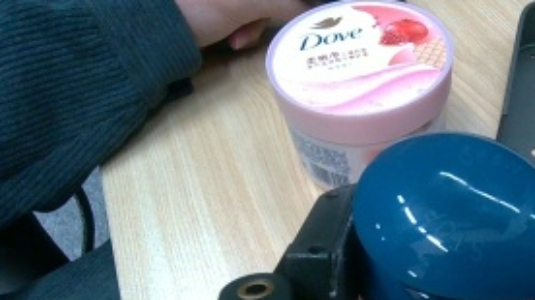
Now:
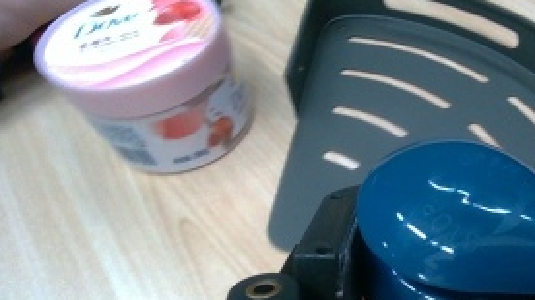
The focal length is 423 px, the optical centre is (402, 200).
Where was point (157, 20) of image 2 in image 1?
[384, 39]
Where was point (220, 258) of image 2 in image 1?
out of view
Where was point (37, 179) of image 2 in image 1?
[225, 183]
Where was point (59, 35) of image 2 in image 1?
[284, 45]
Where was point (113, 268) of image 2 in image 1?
hidden
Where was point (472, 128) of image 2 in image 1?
out of view
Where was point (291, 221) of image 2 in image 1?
hidden
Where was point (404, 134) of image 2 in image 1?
out of view
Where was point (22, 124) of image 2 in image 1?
[210, 122]
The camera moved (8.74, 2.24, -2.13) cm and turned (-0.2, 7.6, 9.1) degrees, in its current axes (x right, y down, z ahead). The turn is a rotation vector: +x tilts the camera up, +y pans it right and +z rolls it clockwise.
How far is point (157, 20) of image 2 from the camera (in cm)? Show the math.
Match in image 1: (384, 39)
Lens distortion: small
With the camera's turn undone = (384, 39) rotated by (0.2, -7.6, -9.1) degrees = (301, 44)
Shift in x = 301 - 157 = 144 px
Pixels from centre = 301 - 402 = -101 px
Depth = (focal length × move right - pixels from centre × move ahead) / shift = (423 × 8.74 - (-101) × (-2.13)) / 144 = (3697.02 - 215.13) / 144 = 3481.89 / 144 = 24.2 cm
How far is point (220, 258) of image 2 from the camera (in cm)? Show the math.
Match in image 1: out of view, so can't triangulate
Estimated depth ≈ 23.1 cm
